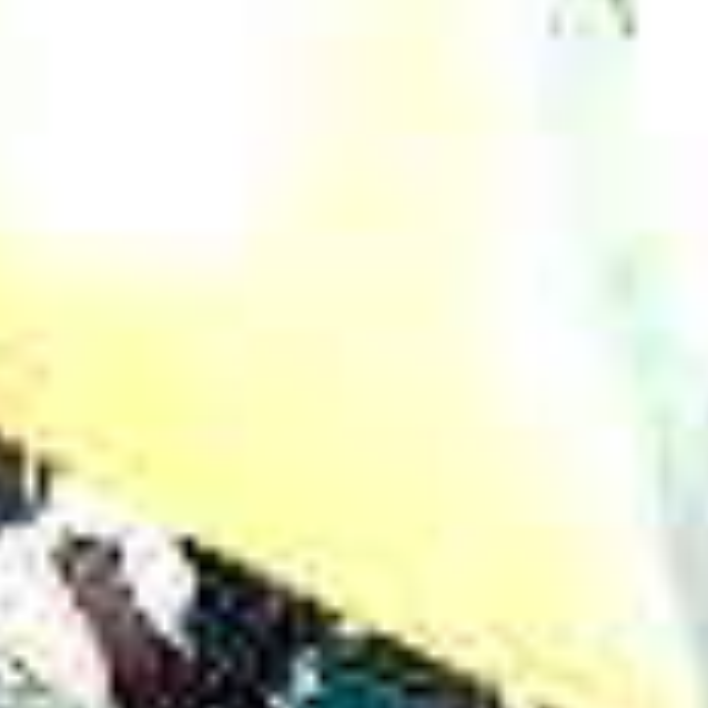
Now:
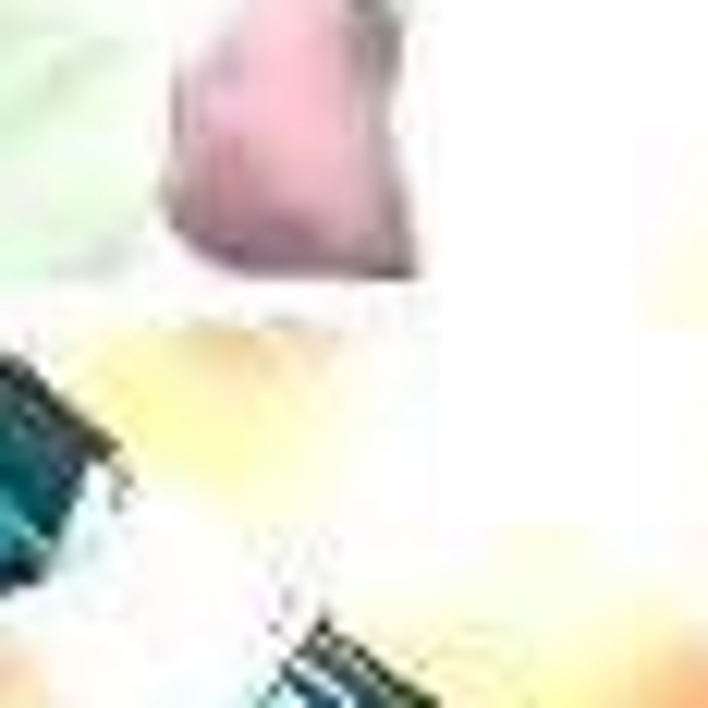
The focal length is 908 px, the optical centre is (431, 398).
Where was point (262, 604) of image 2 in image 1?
out of view
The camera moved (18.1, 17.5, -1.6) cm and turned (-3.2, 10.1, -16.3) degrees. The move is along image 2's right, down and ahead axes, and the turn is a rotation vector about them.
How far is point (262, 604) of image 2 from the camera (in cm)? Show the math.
Same point in image 1: out of view, so can't triangulate
Estimated depth ~ 45.9 cm
